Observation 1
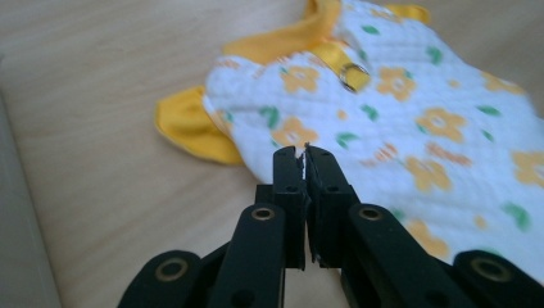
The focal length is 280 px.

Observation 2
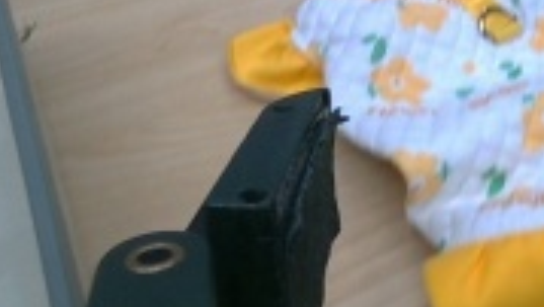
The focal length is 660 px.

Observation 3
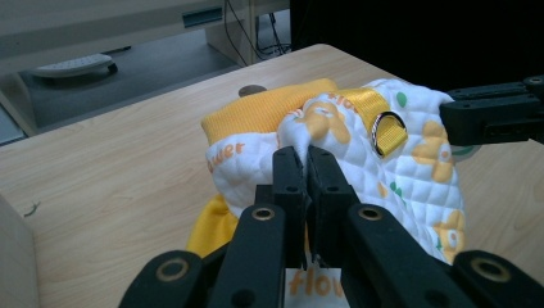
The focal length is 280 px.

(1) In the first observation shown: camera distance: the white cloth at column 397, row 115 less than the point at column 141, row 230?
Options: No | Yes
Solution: No
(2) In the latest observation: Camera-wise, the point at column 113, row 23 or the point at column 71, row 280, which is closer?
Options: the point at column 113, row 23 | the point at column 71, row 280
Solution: the point at column 71, row 280
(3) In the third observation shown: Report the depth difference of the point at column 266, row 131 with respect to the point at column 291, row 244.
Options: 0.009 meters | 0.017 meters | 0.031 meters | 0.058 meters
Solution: 0.058 meters
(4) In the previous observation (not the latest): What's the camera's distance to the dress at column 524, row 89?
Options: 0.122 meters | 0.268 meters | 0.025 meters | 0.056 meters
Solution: 0.268 meters
